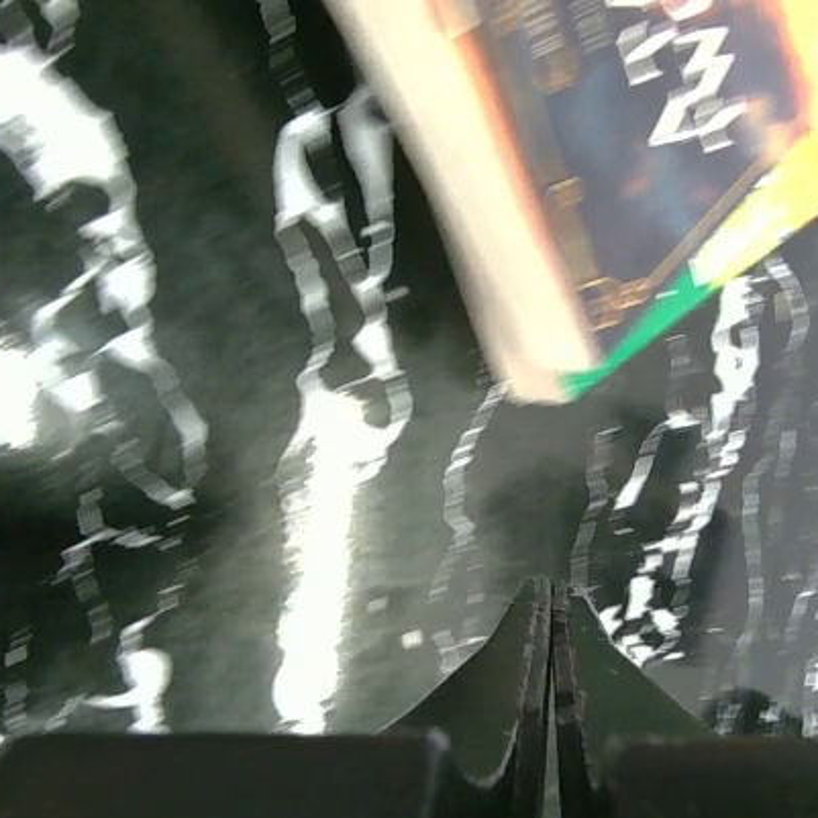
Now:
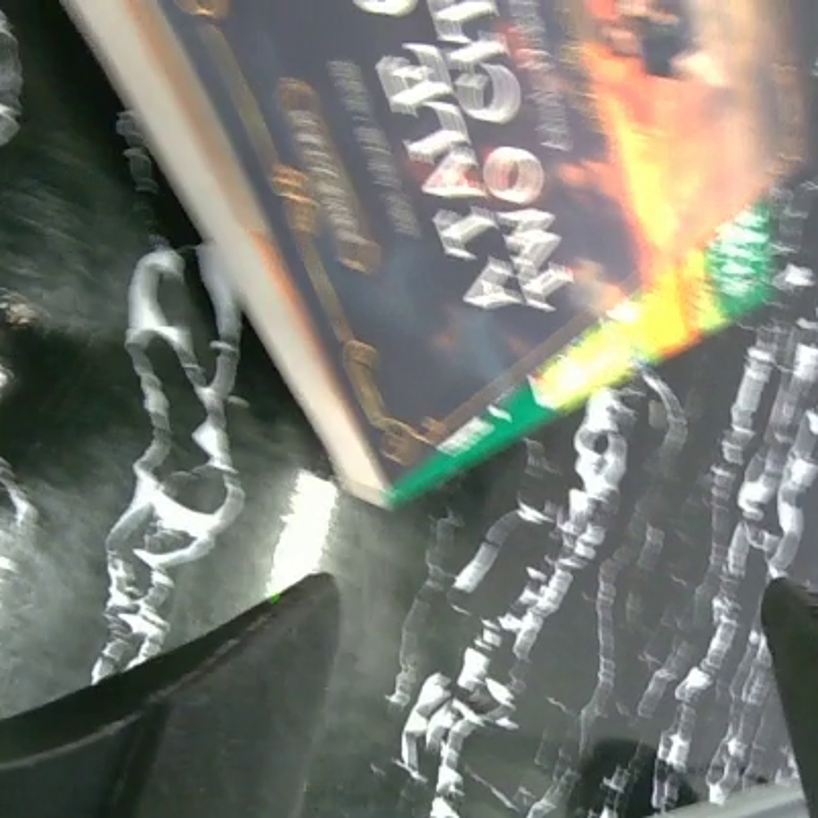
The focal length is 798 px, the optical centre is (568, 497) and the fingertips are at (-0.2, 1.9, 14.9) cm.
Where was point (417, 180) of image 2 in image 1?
out of view
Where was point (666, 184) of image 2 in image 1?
out of view
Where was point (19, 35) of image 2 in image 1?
out of view
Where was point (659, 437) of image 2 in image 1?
[786, 331]
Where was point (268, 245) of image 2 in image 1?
[477, 48]
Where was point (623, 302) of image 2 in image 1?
[790, 149]
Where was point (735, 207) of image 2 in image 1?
out of view
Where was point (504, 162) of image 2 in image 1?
out of view
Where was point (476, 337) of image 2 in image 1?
[665, 183]
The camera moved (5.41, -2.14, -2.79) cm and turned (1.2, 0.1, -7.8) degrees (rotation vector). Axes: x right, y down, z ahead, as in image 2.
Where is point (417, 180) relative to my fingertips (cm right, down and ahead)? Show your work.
In image 1: out of view, so can't triangulate
Depth by eye ≈ 18.1 cm
Right of the camera = (x - centre x) · depth / focal length = (417 - 568) · 18.1 / 798 = -3.4 cm
Down from the camera = (y - centre y) · depth / focal length = (180 - 497) · 18.1 / 798 = -7.2 cm
From the fingertips = (right, down, depth) - fingertips = (-3.4, -7.2, 18.1) - (-0.2, 1.9, 14.9) = (-3.2, -9.1, 3.2) cm
Would the fingertips close on that exact spot? no
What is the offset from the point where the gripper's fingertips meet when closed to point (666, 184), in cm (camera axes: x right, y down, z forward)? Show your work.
In image 1: out of view, so can't triangulate
Depth by eye ≈ 24.3 cm
Right of the camera = (x - centre x) · depth / focal length = (666 - 568) · 24.3 / 798 = 3.0 cm
Down from the camera = (y - centre y) · depth / focal length = (184 - 497) · 24.3 / 798 = -9.5 cm
From the fingertips = (right, down, depth) - fingertips = (3.0, -9.5, 24.3) - (-0.2, 1.9, 14.9) = (3.2, -11.4, 9.4) cm
Would the fingertips close on that exact spot? no
